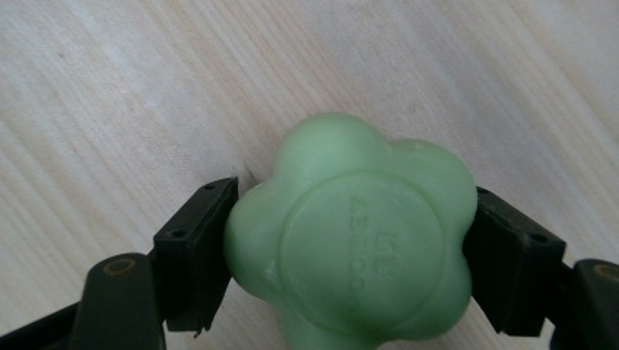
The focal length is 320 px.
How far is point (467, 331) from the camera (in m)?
0.111
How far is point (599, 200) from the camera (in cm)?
10.9
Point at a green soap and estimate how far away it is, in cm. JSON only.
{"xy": [346, 229], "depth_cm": 6.9}
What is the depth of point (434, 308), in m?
0.072
